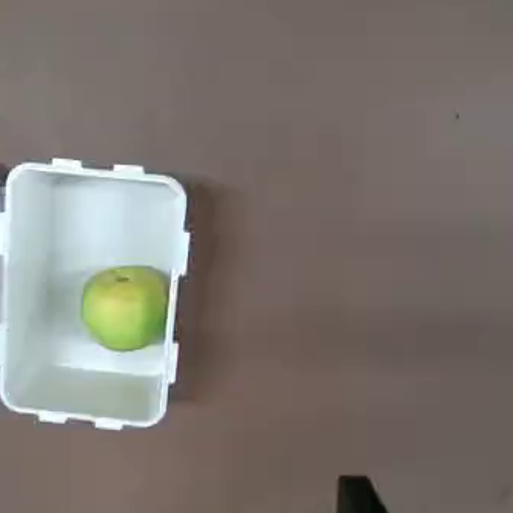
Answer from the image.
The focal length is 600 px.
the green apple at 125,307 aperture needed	7.4 cm
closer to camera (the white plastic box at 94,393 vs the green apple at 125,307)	The green apple
